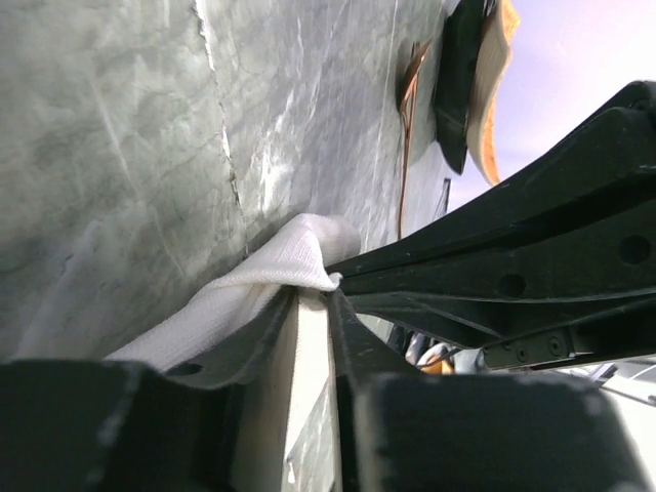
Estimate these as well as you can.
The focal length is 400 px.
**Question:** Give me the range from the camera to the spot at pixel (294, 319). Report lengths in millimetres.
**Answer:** 138 millimetres.

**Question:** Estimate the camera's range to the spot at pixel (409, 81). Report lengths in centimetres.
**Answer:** 27.6 centimetres.

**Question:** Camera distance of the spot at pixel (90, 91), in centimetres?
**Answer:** 7.5 centimetres.

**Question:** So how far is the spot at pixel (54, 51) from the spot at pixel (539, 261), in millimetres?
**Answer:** 126 millimetres.

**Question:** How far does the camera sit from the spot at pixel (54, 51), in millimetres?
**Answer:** 68 millimetres.

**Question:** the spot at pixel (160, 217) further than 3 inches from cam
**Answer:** Yes.

